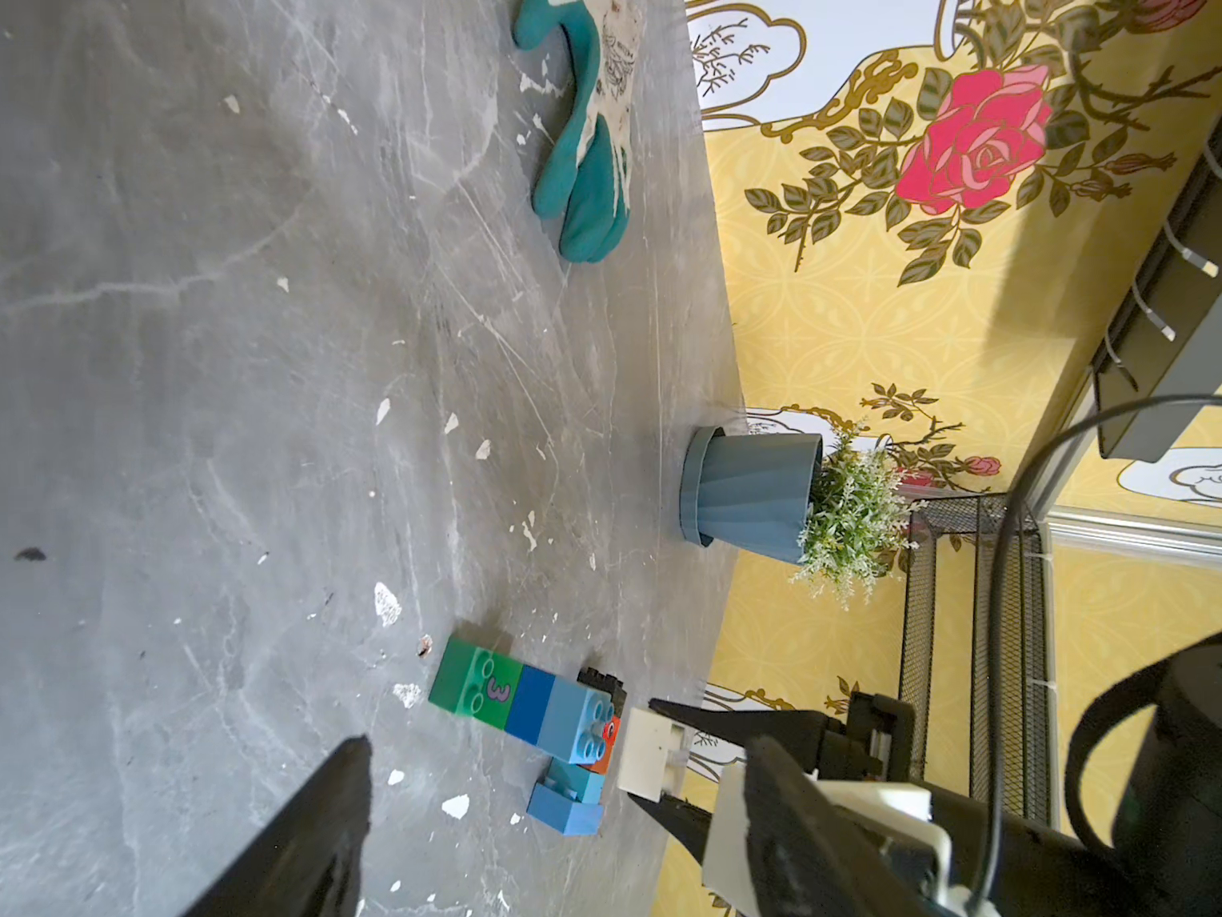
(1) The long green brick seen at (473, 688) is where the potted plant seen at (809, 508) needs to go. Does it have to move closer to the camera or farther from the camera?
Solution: closer
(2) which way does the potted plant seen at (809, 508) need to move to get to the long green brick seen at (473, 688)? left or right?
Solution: left
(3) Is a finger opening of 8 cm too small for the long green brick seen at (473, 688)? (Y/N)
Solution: N
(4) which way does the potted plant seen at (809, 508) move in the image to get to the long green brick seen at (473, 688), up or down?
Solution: down
